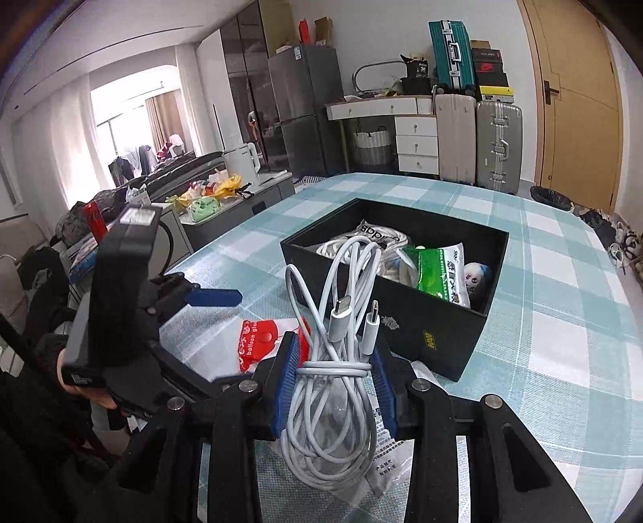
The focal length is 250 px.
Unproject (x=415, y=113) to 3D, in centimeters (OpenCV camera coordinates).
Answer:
(62.8, -126.2, 149.9)

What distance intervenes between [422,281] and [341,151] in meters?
2.409

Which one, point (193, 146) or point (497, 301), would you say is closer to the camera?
point (497, 301)

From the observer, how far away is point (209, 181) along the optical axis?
3.213 ft

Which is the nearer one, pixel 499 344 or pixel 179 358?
pixel 499 344

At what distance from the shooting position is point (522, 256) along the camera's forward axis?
26.5 centimetres

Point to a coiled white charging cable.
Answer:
(333,422)

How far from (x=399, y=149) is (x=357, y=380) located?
2.062m

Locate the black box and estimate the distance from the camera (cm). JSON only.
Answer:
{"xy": [425, 334], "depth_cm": 15.6}

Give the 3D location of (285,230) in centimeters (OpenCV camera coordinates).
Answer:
(-8.1, -8.1, 40.9)

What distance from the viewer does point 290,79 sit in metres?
1.792

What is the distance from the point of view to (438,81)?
1.264 meters

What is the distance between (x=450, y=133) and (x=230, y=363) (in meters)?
1.936

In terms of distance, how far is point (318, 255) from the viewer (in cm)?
18.8

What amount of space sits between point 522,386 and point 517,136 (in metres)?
1.813

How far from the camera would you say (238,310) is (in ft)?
0.862

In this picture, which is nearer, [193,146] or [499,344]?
[499,344]

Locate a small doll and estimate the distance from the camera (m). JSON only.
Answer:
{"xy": [477, 276], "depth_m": 0.204}

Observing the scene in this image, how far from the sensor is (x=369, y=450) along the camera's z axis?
9.5 centimetres

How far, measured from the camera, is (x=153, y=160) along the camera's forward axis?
322.3cm

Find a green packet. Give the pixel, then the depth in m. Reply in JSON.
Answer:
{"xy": [437, 274], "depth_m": 0.195}
